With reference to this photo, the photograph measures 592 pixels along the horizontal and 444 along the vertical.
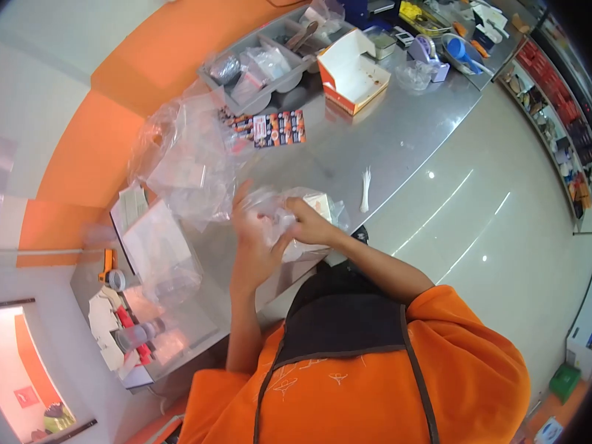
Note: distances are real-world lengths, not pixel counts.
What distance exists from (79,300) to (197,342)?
2.552ft

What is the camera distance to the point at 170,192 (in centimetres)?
63.0

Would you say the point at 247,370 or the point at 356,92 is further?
the point at 356,92

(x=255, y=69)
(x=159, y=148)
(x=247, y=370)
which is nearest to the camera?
(x=247, y=370)

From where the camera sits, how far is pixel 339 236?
1.250 feet

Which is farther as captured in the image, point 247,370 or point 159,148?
point 159,148

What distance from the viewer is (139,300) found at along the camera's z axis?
668mm

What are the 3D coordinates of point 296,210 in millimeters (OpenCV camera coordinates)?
(1, -19, 374)

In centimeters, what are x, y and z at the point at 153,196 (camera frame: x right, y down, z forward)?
(-47.6, -9.0, 65.7)

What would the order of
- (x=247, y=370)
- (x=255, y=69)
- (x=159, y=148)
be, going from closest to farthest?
(x=247, y=370) < (x=255, y=69) < (x=159, y=148)

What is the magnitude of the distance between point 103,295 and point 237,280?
80.1 cm

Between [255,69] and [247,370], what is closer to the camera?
[247,370]

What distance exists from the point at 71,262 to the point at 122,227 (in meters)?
0.60

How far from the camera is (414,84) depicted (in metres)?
0.56

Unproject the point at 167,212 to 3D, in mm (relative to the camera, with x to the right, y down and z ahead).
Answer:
(-396, -33, 627)

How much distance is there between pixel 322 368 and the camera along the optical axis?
8.63 inches

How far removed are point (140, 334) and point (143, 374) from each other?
28.3 cm

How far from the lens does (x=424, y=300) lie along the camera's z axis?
32.6 cm

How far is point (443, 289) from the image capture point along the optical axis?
33.3cm

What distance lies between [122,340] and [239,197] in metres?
0.69

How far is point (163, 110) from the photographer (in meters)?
0.58

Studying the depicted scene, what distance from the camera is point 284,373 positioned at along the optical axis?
0.754 feet

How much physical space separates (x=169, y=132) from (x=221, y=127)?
0.21m
